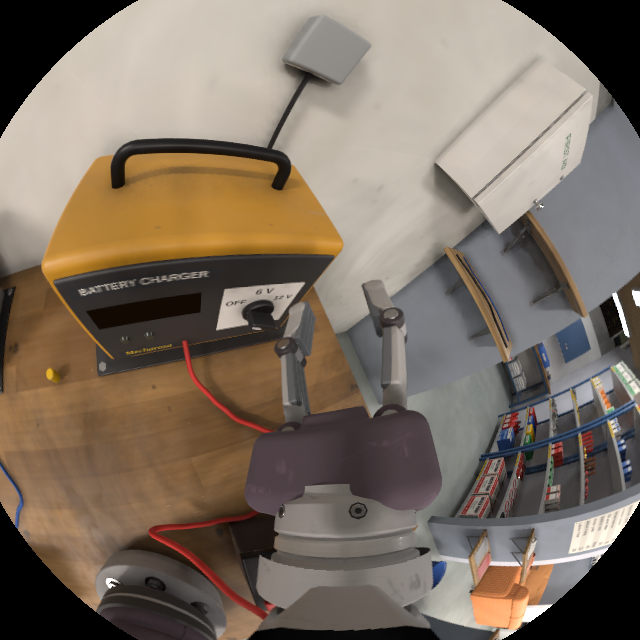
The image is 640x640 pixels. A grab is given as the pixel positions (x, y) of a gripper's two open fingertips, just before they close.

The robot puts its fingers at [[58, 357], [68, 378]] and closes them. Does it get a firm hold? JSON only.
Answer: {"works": false, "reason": "slips"}

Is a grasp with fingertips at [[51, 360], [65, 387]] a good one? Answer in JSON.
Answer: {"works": true}

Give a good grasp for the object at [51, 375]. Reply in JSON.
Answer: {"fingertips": [[52, 389], [59, 364]]}

